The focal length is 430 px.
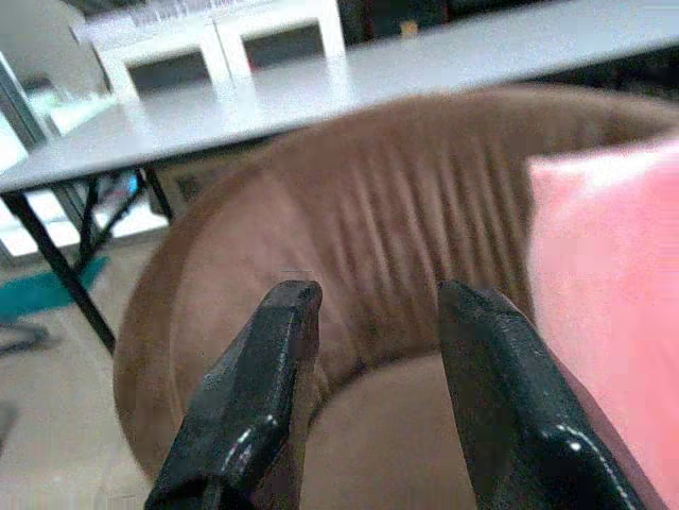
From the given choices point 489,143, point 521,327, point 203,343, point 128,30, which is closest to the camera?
point 521,327

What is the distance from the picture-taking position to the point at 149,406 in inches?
17.41

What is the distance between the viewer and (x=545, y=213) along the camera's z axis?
398mm

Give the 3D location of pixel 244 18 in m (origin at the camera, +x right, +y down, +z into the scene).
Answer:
(-0.268, -0.638, 1.147)

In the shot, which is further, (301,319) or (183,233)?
(183,233)

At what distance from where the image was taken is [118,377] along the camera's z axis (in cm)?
45.6

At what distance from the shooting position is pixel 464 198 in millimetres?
597

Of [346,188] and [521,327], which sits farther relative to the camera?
[346,188]

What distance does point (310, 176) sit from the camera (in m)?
0.58

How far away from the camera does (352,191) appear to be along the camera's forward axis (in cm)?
59.1

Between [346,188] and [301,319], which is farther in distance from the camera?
[346,188]

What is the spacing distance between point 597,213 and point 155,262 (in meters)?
0.46

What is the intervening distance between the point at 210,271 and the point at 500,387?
0.47 m

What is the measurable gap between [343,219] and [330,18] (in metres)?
0.84

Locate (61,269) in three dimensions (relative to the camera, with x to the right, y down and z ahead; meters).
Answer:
(-0.567, 0.025, 0.857)

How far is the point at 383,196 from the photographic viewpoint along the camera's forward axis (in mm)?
596

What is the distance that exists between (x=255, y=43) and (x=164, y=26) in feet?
0.77

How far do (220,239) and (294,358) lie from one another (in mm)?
478

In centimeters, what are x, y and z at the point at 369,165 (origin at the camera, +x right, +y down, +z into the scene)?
(3.4, -12.5, 59.3)

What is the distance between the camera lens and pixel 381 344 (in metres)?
0.65

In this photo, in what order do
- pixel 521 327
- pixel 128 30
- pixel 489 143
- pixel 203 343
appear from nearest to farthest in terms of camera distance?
1. pixel 521 327
2. pixel 203 343
3. pixel 489 143
4. pixel 128 30

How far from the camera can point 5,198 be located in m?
0.74

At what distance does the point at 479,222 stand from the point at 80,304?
79.8cm
